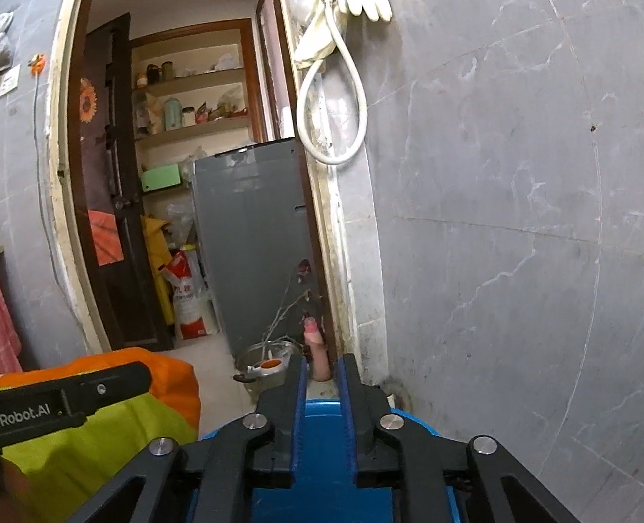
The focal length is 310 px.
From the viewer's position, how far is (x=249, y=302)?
112.8 cm

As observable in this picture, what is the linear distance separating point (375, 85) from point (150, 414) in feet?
2.54

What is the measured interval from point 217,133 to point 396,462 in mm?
2161

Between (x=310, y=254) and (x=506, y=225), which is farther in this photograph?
(x=310, y=254)

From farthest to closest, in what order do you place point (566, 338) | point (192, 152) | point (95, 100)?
point (192, 152), point (95, 100), point (566, 338)

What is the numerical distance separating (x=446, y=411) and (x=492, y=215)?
0.49 metres

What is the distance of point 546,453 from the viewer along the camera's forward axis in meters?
0.33

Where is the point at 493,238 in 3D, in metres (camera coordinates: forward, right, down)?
(0.443, 0.281, -0.042)

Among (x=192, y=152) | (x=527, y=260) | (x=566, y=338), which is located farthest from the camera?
(x=192, y=152)

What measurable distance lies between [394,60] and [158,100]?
1823 millimetres

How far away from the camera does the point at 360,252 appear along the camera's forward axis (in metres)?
0.83

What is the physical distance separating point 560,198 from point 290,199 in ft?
3.12

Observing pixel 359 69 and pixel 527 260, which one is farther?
pixel 359 69

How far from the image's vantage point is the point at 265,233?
44.20 inches

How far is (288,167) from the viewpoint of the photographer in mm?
1117

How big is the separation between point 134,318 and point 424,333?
4.620 ft

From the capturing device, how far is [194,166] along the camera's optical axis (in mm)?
989

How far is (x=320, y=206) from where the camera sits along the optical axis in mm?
807

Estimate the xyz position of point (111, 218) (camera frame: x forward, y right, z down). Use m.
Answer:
(1.260, -1.059, -0.238)

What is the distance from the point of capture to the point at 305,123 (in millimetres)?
639

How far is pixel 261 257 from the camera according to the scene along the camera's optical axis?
3.698 feet

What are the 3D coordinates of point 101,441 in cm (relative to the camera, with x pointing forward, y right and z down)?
(16.9, -18.4, 14.5)

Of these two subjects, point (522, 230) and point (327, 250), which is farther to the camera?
point (327, 250)
